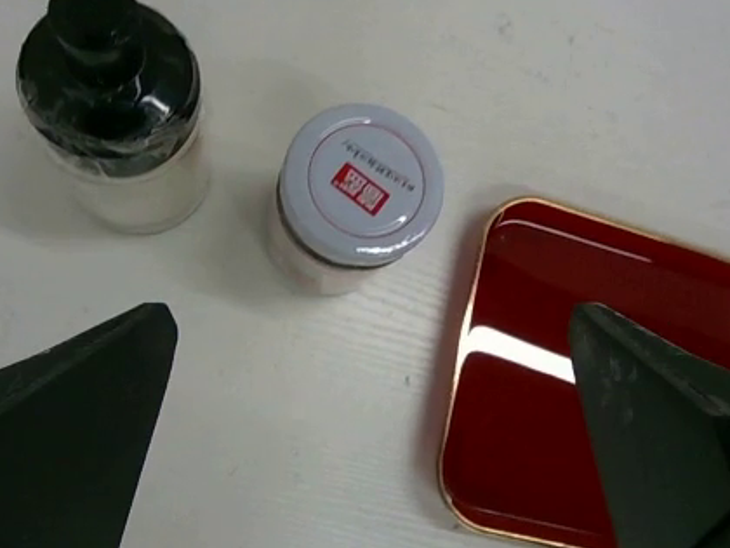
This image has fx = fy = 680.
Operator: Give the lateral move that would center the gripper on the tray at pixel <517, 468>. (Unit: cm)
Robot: The TCP must translate sideways to align with the tray at pixel <517, 468>, by 6.8 centimetres to the right.
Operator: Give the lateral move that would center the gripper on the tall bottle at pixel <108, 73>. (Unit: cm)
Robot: The TCP must translate sideways to align with the tall bottle at pixel <108, 73>, by 8.0 centimetres to the left.
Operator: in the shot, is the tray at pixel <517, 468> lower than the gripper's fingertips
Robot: Yes.
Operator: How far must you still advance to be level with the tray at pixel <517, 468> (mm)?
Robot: The fingertips would draw even with the tray at pixel <517, 468> after a forward move of 46 millimetres.
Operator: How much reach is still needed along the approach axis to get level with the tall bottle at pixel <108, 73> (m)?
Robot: The approach-axis offset between the TCP and the tall bottle at pixel <108, 73> is 0.087 metres.
